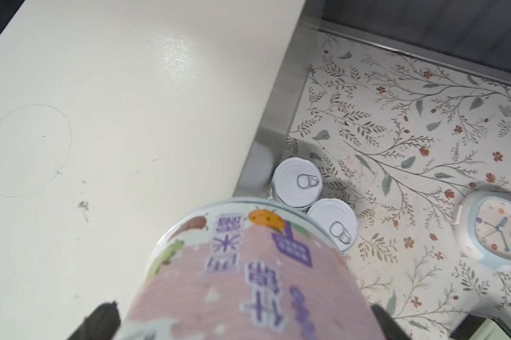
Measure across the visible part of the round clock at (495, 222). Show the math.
Real span ≈ 10.5 cm
Endpoints: (490, 267), (500, 193)
Span in the image = sqrt((500 - 490)^2 + (267 - 193)^2) = 75 px
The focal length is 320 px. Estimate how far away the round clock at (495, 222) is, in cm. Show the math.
Depth = focal length * real span / span in the image = 320 * 10.5 / 75 = 44.8 cm
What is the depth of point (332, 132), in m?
0.569
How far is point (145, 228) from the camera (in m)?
0.183
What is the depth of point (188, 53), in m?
0.223
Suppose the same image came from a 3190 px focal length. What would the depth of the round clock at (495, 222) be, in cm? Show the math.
Depth = focal length * real span / span in the image = 3190 * 10.5 / 75 = 446.6 cm
